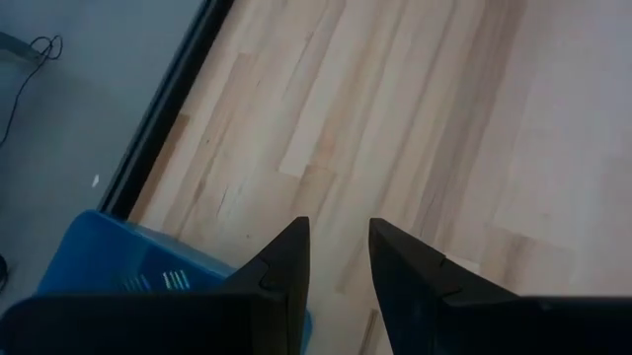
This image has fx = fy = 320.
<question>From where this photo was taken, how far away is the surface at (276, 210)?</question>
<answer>255 millimeters</answer>
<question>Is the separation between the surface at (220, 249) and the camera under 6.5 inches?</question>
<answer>No</answer>
